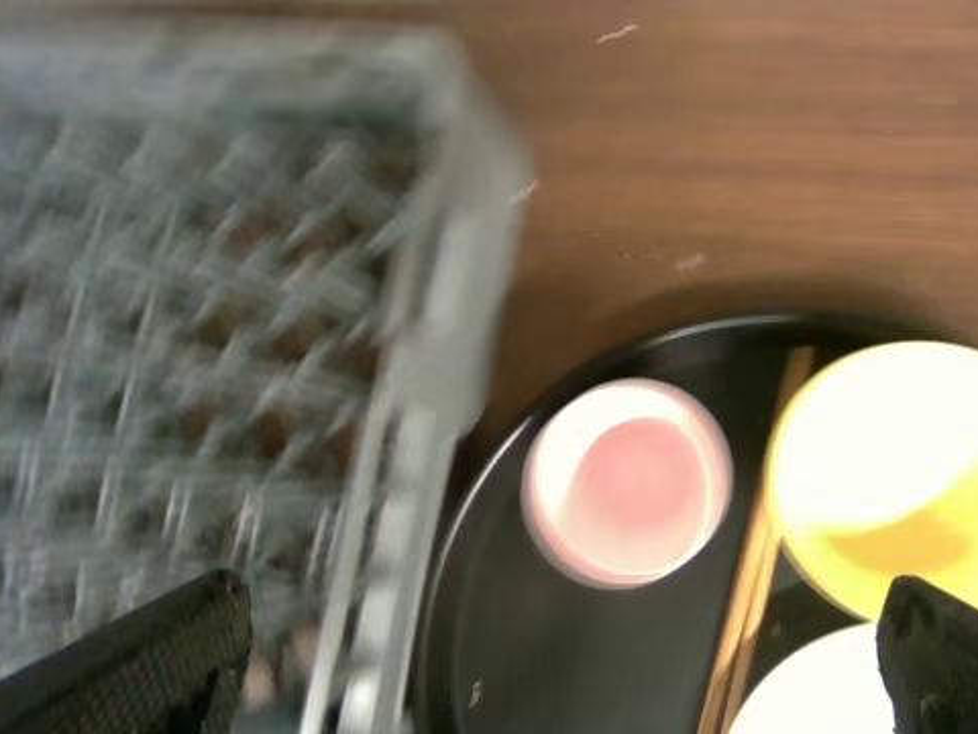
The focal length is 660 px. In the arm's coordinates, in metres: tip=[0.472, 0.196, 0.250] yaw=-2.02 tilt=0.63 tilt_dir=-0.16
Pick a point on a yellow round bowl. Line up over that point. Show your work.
Yellow round bowl: pixel (930, 469)
Spot straight below the gripper: (665, 517)
Error right in the picture ≈ 0.125 m
Error up in the picture ≈ 0.024 m
Picture right, in the arm's axes = (cos(yaw), sin(yaw)) = (cos(-2.02), sin(-2.02)) = (-0.434, -0.901)
Picture up, in the arm's axes = (-sin(yaw), cos(yaw)) = (0.901, -0.434)
Move = error right · picture right + error up · picture up = 0.125 · (-0.434, -0.901) + 0.024 · (0.901, -0.434) = (-0.033, -0.123) m
New position = tip + move = (0.472, 0.196) + (-0.033, -0.123) = (0.439, 0.073) m
Distance to move = √((-0.033)² + (-0.123)²) = 0.127 m
Lined up before the move (within 0.02 m)? 0.127 ≥ 0.02, so no
